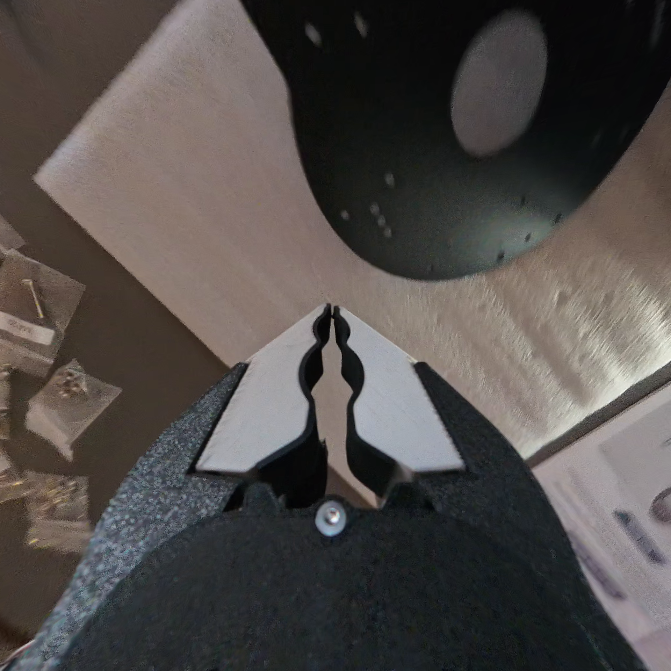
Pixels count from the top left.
**Taking depth into account, what's the distance between the surface at [259, 254] and the surface at [187, 567]? (Unit: mm)**
About 140 millimetres

**Taking depth into account, what's the distance between the surface at [292, 189] and the surface at [585, 556]? (Unit: mm)**
About 333 millimetres

**Taking depth into account, what's the distance between the surface at [366, 320] and the surface at [579, 363]? (Unit: mm)**
About 136 millimetres

**Are the camera and the surface at [200, 285] separated by more than 73 millimetres?**
Yes

**More than 130 millimetres between the camera and the surface at [585, 556]?**
Yes

**Please report the distance between the lens and the surface at [292, 189]. (Unit: mm)**
About 148 millimetres

